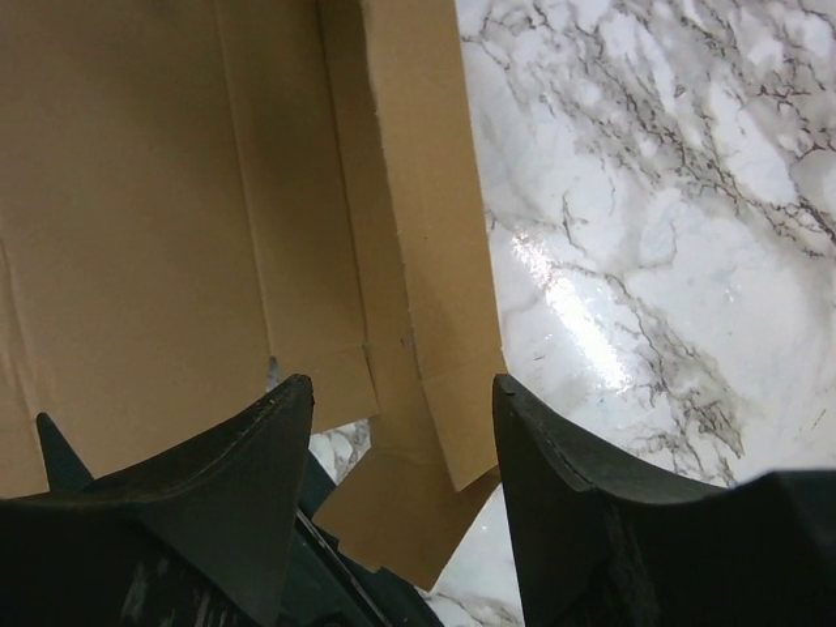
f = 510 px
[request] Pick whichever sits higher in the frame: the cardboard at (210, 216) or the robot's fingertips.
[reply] The cardboard at (210, 216) is higher in the frame.
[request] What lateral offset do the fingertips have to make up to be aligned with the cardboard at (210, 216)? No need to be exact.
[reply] Estimate: 8 centimetres to the left.
